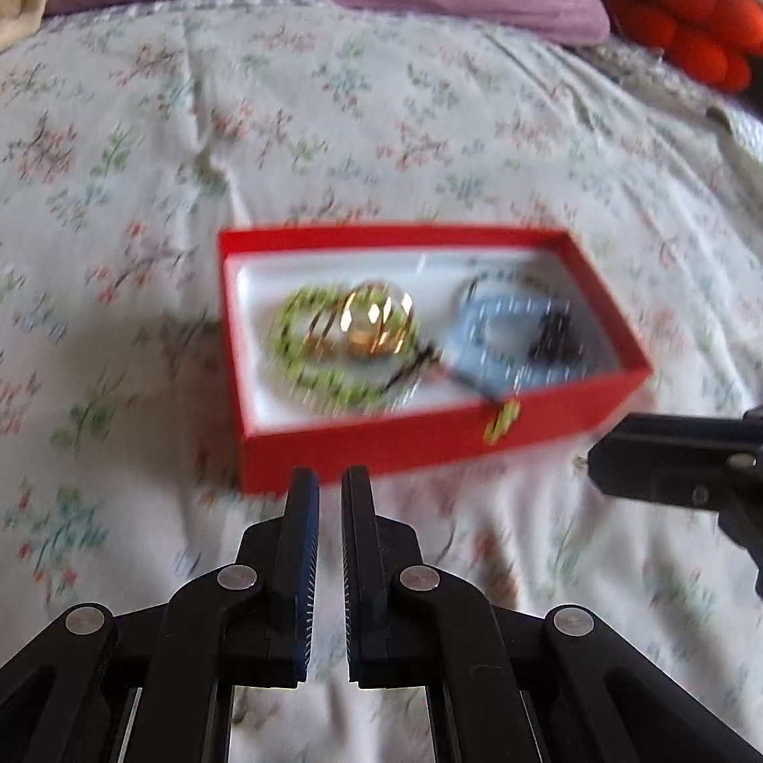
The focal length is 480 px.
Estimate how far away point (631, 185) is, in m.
0.343
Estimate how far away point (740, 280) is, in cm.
31.6
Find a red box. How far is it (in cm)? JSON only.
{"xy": [396, 441], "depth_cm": 16.0}
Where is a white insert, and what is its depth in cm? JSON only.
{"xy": [433, 277], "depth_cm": 21.1}
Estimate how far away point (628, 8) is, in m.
0.573
